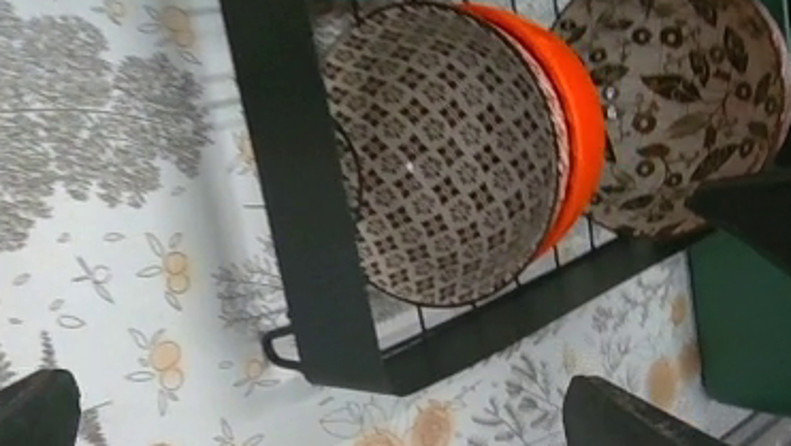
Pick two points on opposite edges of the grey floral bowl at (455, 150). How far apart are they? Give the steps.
Actual size ≈ 11.1 cm
Edge pixels: (424, 3), (482, 298)
Apparent size = sqrt((482 - 424)^2 + (298 - 3)^2) = 301 px
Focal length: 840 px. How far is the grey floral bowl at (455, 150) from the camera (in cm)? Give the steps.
Distance from the camera = focal length * actual size / apparent size = 840 * 11.1 / 301 = 31.0 cm
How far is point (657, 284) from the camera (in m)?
0.56
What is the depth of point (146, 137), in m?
0.32
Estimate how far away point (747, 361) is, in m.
0.56
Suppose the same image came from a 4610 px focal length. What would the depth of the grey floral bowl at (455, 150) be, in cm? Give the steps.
Distance from the camera = focal length * actual size / apparent size = 4610 * 11.1 / 301 = 170.0 cm
